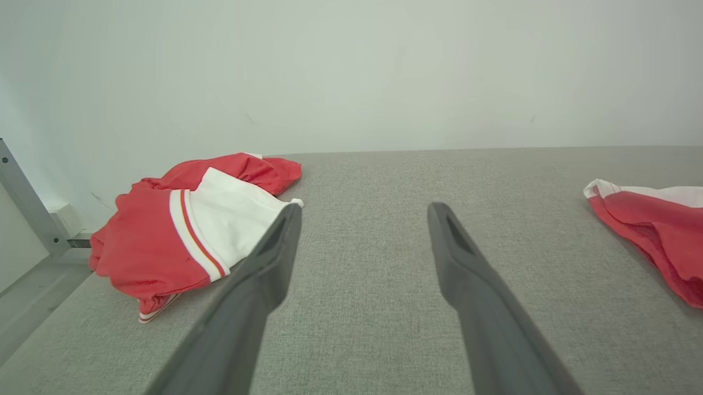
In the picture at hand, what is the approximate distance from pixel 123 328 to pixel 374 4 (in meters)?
0.60

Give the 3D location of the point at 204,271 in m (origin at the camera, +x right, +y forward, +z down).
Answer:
(-0.123, 0.266, 0.063)

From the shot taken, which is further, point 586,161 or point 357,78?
point 357,78

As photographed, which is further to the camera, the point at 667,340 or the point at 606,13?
the point at 606,13

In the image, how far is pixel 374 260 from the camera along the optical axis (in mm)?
280

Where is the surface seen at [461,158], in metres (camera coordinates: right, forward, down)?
(0.160, 0.451, -0.056)

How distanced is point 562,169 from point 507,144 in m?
0.28

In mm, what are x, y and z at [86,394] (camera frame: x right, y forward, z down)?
(-184, 211, 137)

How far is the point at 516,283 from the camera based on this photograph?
0.24 m

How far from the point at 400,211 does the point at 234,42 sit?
0.51 m

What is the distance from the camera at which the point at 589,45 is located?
1.846ft

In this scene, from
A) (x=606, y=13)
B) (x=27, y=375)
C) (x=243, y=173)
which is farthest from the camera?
(x=606, y=13)

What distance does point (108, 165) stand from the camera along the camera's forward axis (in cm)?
78.0

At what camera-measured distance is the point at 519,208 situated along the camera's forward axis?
322 millimetres

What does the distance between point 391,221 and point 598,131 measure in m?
0.58

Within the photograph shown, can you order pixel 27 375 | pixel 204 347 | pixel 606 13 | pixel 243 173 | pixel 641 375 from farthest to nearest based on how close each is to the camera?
pixel 606 13
pixel 243 173
pixel 27 375
pixel 641 375
pixel 204 347

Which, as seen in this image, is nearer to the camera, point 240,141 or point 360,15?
point 360,15

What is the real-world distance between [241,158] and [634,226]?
16.95 inches

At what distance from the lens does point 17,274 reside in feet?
2.40

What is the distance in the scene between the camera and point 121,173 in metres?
0.79

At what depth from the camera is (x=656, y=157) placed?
16.25 inches

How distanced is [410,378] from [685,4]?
795mm

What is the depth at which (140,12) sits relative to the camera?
2.028ft
